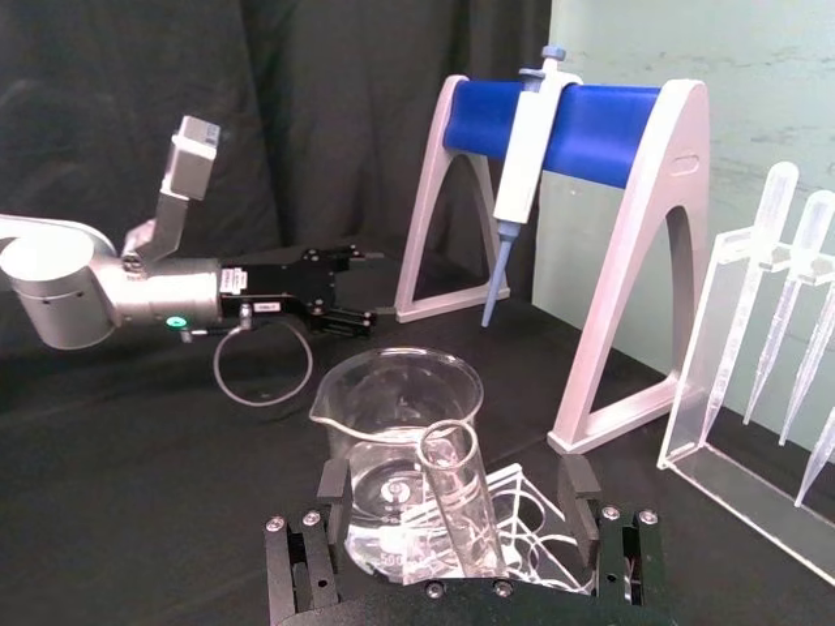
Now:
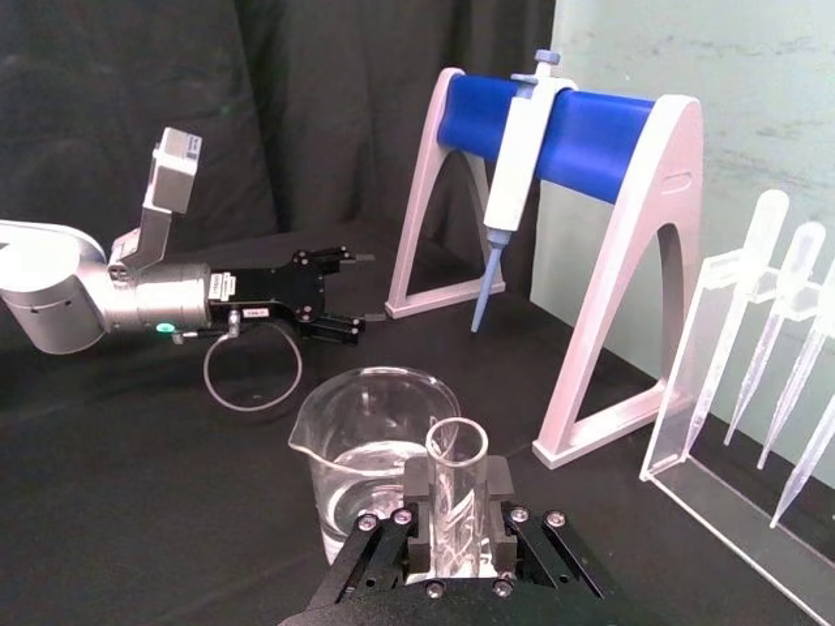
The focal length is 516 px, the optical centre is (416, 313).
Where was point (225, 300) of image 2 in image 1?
[236, 294]
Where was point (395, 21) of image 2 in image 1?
[397, 41]
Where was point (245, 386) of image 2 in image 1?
[253, 386]
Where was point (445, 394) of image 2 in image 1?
[468, 373]
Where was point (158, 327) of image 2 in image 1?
[169, 322]
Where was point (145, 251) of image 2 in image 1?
[160, 239]
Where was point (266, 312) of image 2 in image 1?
[278, 306]
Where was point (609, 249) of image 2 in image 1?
[621, 231]
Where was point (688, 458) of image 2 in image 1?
[705, 446]
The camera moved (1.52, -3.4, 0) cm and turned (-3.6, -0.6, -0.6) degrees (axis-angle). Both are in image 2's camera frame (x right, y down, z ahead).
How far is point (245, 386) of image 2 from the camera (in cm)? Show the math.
Match in image 1: (253, 386)
Lens distortion: small
Corrected for the turn = (253, 386) rotated by (3.6, 0.6, 0.6) degrees = (259, 351)
Disparity in y = 351 - 386 = -35 px
Pixels from centre = 351 - 313 = 38 px
Depth = (focal length * move down - pixels from centre * move ahead) / disparity = (516 * (-3.4) - 38 * 0) / (-35) = (-1754.4 - 0) / (-35) = -1754.4 / (-35) = 50.1 cm
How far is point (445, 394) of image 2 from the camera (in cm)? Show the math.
Match in image 1: (468, 373)
Lens distortion: small
Corrected for the turn = (468, 373) rotated by (3.6, 0.6, 0.6) degrees = (473, 341)
Disparity in y = 341 - 394 = -53 px
Pixels from centre = 341 - 313 = 28 px
Depth = (focal length * move down - pixels from centre * move ahead) / disparity = (516 * (-3.4) - 28 * 0) / (-53) = (-1754.4 - 0) / (-53) = -1754.4 / (-53) = 33.1 cm
